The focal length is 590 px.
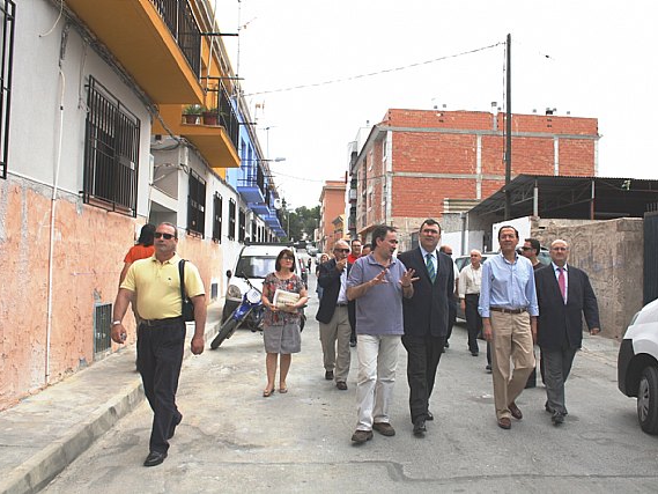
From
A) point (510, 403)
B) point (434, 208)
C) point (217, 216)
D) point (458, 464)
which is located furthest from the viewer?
point (434, 208)

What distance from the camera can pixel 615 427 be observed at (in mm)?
5602

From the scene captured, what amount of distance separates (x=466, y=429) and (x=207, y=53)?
12157 mm

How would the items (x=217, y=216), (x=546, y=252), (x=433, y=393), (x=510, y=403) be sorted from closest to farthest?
(x=510, y=403) → (x=433, y=393) → (x=546, y=252) → (x=217, y=216)

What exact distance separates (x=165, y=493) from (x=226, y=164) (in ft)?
46.3

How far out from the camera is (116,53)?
27.0ft

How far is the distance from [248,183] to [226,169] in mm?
4101

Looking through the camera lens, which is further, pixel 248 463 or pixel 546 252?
pixel 546 252

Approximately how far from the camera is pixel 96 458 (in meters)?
4.63

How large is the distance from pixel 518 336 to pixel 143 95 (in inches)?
292

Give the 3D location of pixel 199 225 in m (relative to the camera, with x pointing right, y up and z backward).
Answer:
(-3.55, 0.60, -16.16)

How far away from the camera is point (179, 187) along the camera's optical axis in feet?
44.8

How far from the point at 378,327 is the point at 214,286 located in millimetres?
14422

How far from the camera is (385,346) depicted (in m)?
5.18

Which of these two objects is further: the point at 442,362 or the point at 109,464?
the point at 442,362

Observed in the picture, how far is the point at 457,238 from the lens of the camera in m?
27.7

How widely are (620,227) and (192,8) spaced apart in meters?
9.68

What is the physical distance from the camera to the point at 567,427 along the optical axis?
5.58 metres

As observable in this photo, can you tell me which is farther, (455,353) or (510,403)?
(455,353)

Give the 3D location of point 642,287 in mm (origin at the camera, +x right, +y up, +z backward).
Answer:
(6021, -778, -11298)

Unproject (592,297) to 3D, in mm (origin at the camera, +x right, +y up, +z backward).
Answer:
(2746, -530, -6126)

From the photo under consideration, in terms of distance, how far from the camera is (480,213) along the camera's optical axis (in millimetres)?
26743

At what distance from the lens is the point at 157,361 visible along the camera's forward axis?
4.58 meters
